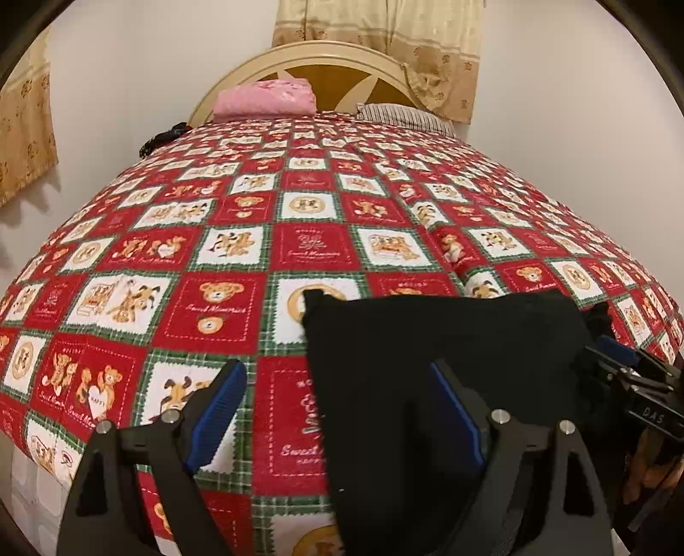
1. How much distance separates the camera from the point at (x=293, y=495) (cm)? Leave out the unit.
11.4
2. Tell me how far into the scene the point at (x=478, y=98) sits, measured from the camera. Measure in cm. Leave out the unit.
136.3
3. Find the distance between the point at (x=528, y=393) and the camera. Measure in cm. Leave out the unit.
14.2
